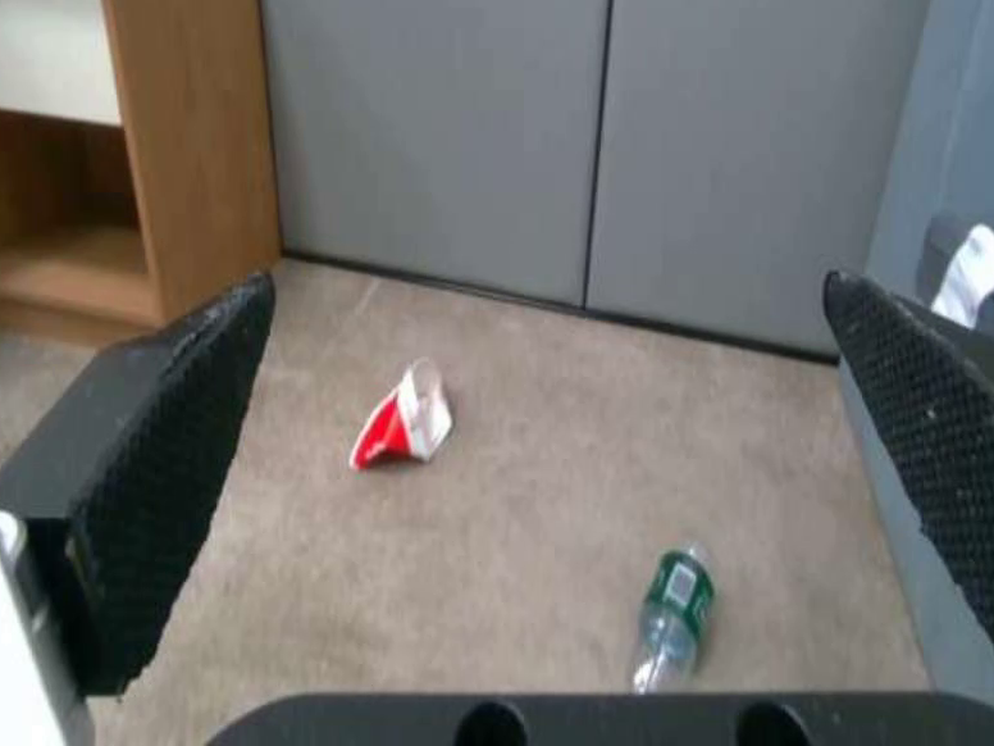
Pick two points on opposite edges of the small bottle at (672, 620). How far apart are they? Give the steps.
Physical size ≈ 5.9 cm
Opposite edges: (640, 611), (704, 629)
Apparent size = sqrt((704 - 640)^2 + (629 - 611)^2) = 66 px
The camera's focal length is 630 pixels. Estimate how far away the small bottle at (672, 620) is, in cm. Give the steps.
Depth = focal length * physical size / apparent size = 630 * 5.9 / 66 = 56.3 cm
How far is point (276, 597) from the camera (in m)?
0.635
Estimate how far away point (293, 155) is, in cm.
109.6
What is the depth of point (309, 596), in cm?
63.3
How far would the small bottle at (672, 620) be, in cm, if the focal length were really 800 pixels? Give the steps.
Depth = focal length * physical size / apparent size = 800 * 5.9 / 66 = 71.5 cm
